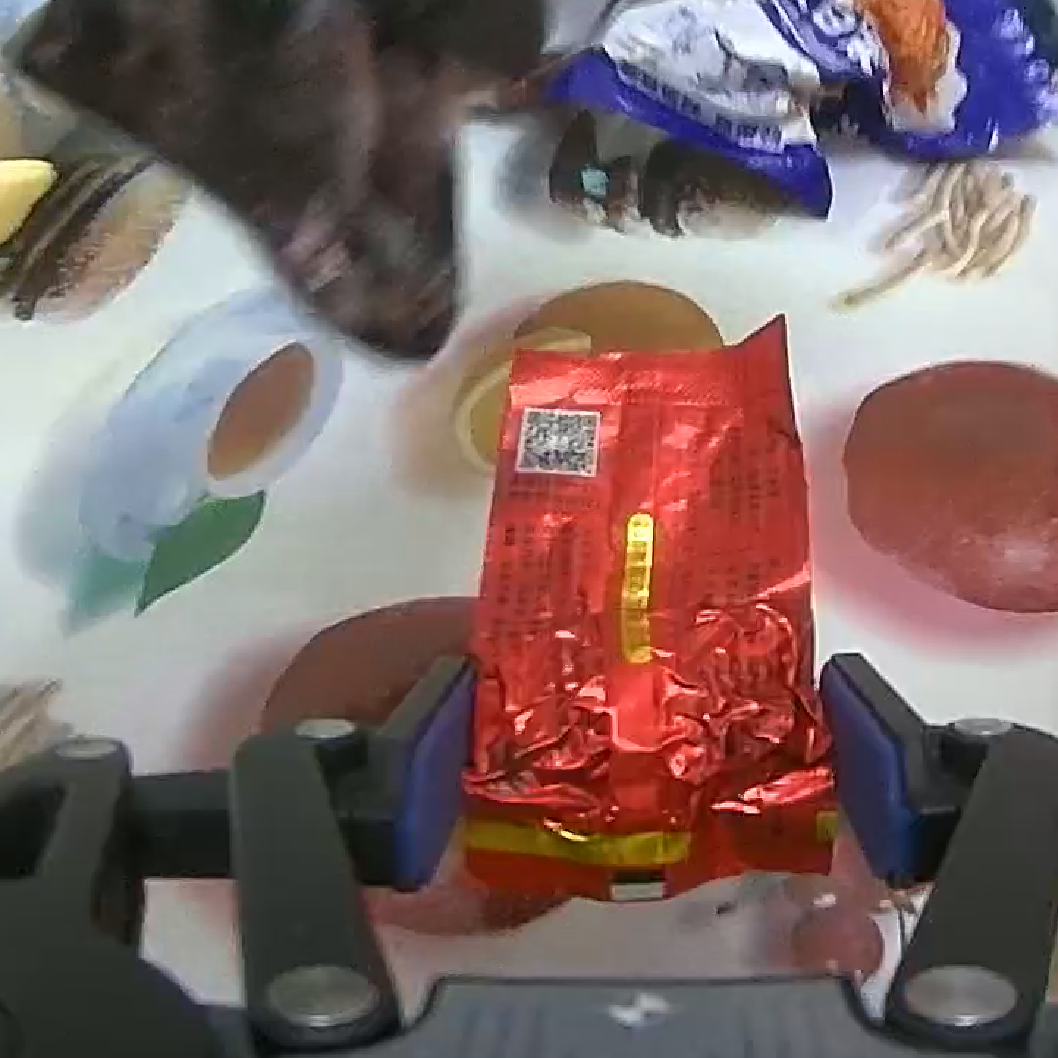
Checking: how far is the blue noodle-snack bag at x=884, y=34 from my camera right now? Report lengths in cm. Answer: 35.9 centimeters
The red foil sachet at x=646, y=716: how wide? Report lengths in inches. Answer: 1.8 inches
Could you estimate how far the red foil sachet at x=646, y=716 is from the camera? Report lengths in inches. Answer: 5.4 inches
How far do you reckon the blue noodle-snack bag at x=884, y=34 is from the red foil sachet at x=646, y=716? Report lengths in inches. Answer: 11.6 inches
